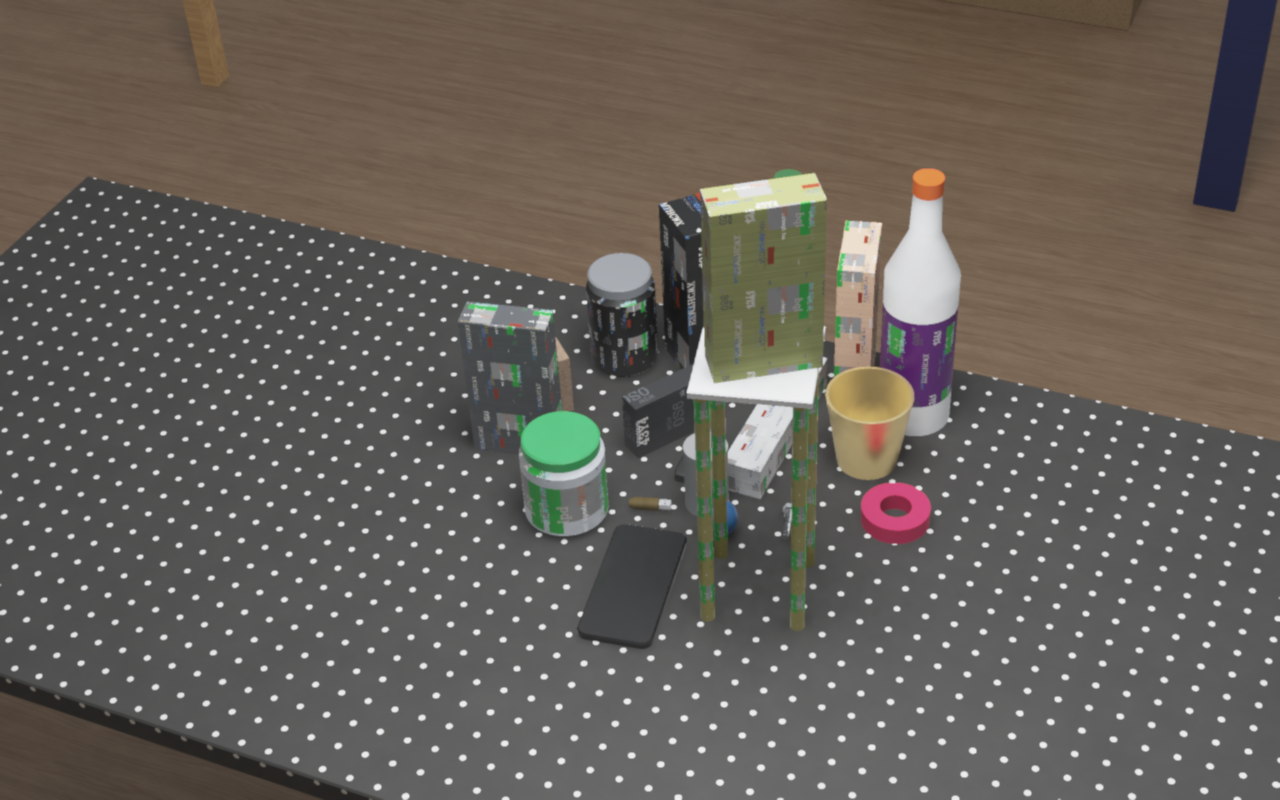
how far apart the plug @ (649, 503) and the phone @ (632, 586)
Round it.
Answer: 0.1 meters
I need the actual distance from point (499, 294) to the cup @ (868, 404), not the on-screen one. Round it.
Answer: 0.5 meters
quick q: the plug @ (649, 503) under 1 meter from the cam?
Answer: no
How far into the scene is point (296, 699), counting from the camera? Round it.
Answer: 1.8 meters
